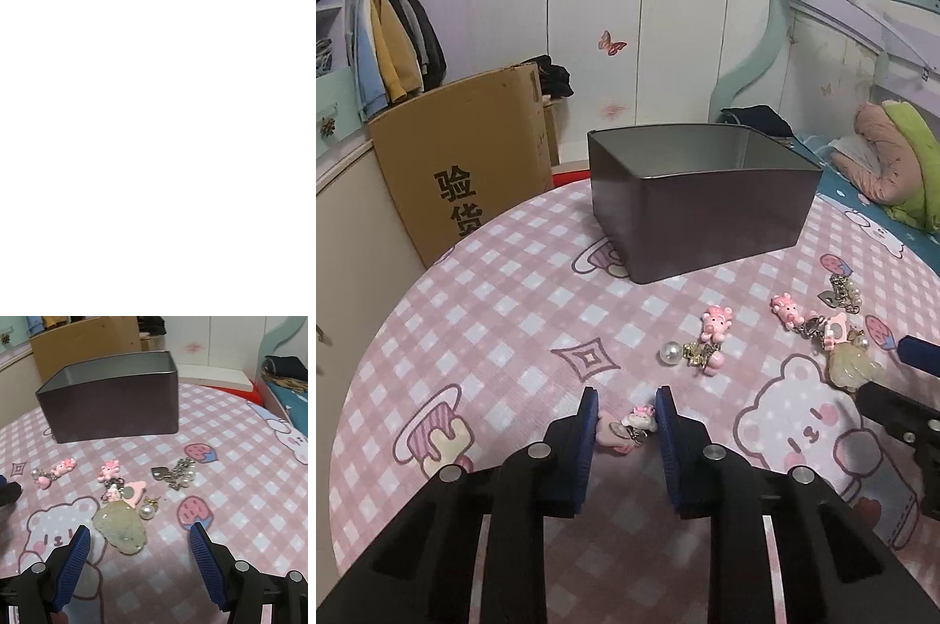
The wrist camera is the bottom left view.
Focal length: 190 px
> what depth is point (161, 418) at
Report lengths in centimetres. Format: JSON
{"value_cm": 19.1}
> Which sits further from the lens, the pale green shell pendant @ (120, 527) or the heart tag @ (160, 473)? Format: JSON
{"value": "heart tag"}
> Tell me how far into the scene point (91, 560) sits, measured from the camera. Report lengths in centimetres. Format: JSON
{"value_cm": 11.9}
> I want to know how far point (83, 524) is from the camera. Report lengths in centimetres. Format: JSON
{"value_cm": 13.8}
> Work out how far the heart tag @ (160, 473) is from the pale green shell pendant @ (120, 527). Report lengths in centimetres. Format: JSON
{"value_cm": 6.0}
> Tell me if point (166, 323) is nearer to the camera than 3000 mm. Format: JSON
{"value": true}
